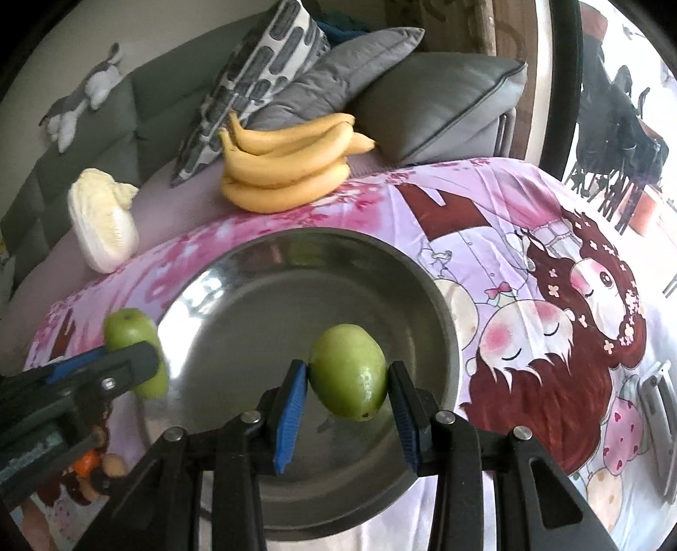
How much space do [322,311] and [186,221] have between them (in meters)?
0.33

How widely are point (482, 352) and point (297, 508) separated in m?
0.16

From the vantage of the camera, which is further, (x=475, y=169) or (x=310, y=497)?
(x=475, y=169)

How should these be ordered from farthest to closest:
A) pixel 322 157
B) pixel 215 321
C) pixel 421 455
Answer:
pixel 322 157 > pixel 215 321 > pixel 421 455

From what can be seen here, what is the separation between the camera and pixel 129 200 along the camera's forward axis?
0.33m

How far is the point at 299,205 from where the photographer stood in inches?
13.06

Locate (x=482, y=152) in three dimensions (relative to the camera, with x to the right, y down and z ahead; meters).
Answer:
(0.256, -0.228, 0.390)

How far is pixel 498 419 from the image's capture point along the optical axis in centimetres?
13.1

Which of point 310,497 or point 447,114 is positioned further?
point 447,114

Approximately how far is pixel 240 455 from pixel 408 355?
0.452 feet

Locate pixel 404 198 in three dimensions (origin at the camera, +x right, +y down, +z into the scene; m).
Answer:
(0.078, -0.093, 0.301)

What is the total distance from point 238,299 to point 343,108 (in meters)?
0.42

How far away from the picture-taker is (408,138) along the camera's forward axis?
0.35 metres

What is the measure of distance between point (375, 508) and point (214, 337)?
0.19 meters

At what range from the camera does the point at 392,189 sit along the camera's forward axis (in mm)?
319

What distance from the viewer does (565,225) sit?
8.93 inches

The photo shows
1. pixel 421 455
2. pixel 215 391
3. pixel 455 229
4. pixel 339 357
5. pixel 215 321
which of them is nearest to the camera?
pixel 421 455

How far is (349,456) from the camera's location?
0.14 meters

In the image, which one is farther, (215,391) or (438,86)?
(438,86)

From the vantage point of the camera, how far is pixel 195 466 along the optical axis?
57 mm

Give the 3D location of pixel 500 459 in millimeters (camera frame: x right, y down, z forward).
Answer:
(51, 56, 56)

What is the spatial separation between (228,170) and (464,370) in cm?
32.9

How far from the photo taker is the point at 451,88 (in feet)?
1.02
